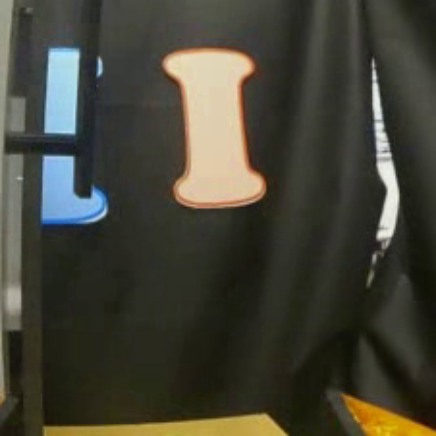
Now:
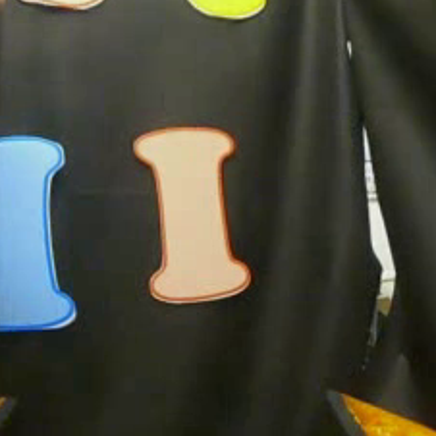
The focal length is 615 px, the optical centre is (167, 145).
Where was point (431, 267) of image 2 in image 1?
[429, 180]
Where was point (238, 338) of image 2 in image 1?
[253, 242]
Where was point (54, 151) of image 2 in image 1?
[91, 62]
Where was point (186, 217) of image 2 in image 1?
[208, 129]
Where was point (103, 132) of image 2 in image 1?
[135, 50]
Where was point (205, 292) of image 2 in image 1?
[224, 198]
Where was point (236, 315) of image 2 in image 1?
[252, 221]
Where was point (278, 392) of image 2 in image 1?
[290, 296]
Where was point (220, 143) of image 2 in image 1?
[241, 64]
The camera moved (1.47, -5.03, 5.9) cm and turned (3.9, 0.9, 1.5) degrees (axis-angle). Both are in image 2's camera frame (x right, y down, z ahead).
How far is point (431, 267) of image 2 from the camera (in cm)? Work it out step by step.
Same point in image 1: (429, 180)
Lens distortion: too large to triangulate
Depth ≈ 51.5 cm
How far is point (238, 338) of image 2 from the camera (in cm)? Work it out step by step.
Same point in image 1: (253, 242)
Lens distortion: too large to triangulate
Depth ≈ 53.1 cm
